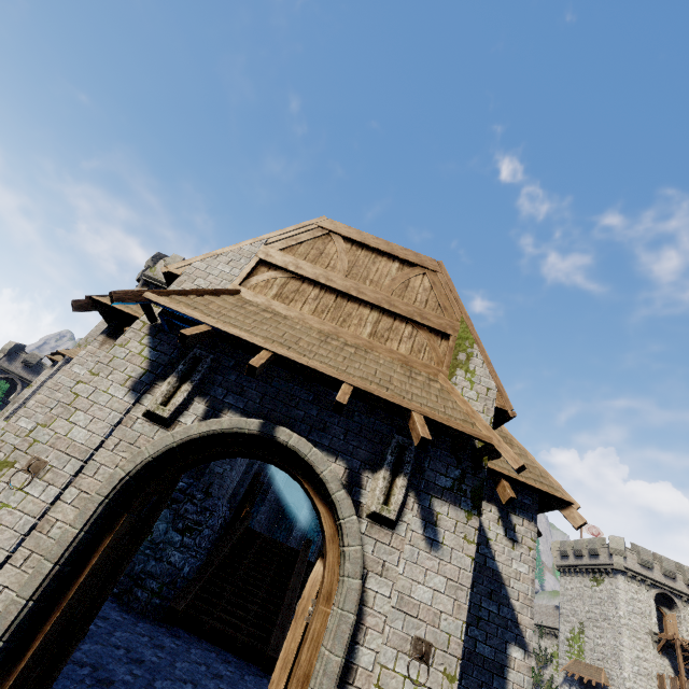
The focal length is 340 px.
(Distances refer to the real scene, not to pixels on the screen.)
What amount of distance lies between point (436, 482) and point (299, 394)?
2.55 m

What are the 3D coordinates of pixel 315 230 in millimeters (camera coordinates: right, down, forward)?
(-664, -2643, 8016)

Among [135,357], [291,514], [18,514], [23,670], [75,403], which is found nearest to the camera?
[23,670]

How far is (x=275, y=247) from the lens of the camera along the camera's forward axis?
7.52m

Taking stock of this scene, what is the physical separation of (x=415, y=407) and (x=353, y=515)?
1.69m

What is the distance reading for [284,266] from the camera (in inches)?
283

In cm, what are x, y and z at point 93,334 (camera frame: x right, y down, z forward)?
(-2311, -94, 3167)

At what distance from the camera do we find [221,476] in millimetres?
12414

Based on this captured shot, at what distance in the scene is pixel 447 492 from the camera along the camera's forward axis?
17.1ft

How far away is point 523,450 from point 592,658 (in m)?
46.2

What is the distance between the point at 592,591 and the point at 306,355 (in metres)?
53.3

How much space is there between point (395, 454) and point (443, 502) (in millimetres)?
949

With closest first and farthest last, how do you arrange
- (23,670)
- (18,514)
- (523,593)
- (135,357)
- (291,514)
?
(23,670) < (18,514) < (135,357) < (523,593) < (291,514)

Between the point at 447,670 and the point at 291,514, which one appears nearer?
the point at 447,670

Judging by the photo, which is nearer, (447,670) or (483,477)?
(447,670)

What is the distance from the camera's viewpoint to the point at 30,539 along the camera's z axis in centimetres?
417

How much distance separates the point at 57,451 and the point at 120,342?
5.90 ft

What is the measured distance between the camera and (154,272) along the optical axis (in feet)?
117

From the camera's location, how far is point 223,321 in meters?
5.49

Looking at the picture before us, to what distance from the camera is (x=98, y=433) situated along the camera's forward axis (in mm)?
4891

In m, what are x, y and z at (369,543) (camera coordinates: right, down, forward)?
(0.35, 2.72, 4.72)

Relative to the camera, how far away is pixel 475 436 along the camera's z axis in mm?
4914

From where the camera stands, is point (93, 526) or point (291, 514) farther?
point (291, 514)
